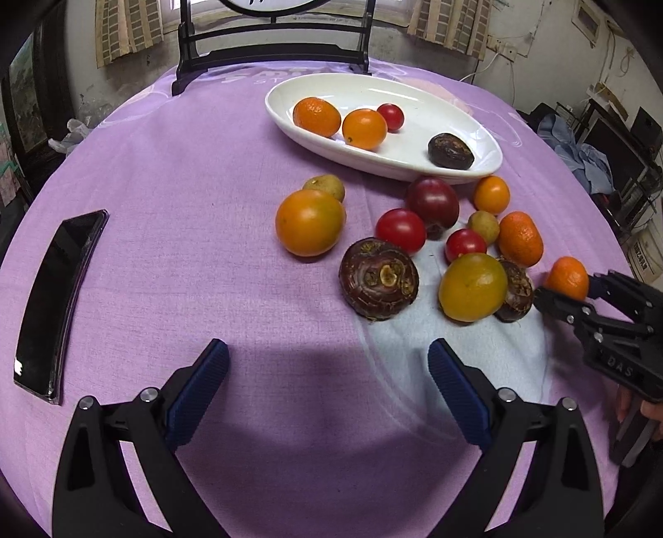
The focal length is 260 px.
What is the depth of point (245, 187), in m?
0.17
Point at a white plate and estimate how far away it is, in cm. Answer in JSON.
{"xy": [364, 90], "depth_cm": 28.4}
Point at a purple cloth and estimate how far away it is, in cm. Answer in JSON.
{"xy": [305, 445], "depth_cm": 9.5}
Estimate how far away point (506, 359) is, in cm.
12.2
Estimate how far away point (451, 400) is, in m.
0.09
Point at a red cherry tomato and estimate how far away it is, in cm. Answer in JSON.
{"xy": [399, 226], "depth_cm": 13.9}
